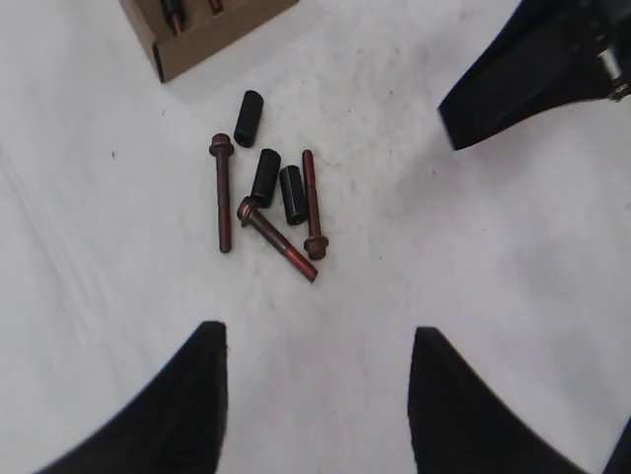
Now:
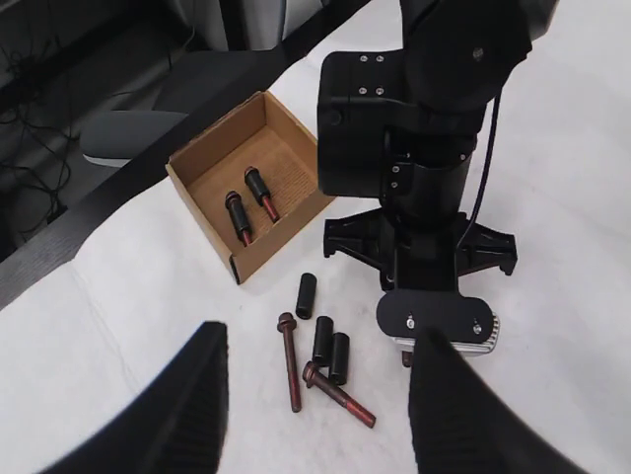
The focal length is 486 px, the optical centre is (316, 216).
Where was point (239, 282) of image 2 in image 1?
[163, 80]
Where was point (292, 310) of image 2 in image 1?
[230, 132]
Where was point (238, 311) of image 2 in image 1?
[160, 117]
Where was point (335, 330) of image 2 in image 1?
[282, 166]
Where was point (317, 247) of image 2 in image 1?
[268, 60]
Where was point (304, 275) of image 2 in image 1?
[248, 92]
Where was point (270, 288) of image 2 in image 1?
[204, 99]
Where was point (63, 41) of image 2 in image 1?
out of view
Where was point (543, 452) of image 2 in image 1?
on the gripper
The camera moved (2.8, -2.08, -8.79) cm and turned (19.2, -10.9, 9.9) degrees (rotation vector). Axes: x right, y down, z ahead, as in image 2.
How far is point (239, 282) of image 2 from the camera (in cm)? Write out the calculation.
In image 1: (163, 80)
Lens distortion: small
With the camera's turn undone = (163, 80) rotated by (-19.2, 10.9, -9.9) degrees = (257, 267)
Disparity in x = 257 - 239 = 18 px
Pixels from centre = 257 - 316 = -59 px
Depth = (focal length * move right - pixels from centre * move ahead) / disparity = (486 * 2.8 - (-59) * (-8.79)) / 18 = (1360.8 - 518.61) / 18 = 842.19 / 18 = 46.8 cm
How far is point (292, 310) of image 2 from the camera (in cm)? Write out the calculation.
In image 1: (230, 132)
Lens distortion: small
With the camera's turn undone = (230, 132) rotated by (-19.2, 10.9, -9.9) degrees = (325, 304)
Disparity in x = 325 - 292 = 33 px
Pixels from centre = 325 - 316 = 9 px
Depth = (focal length * move right - pixels from centre * move ahead) / disparity = (486 * 2.8 - 9 * (-8.79)) / 33 = (1360.8 - (-79.11)) / 33 = 1439.91 / 33 = 43.6 cm
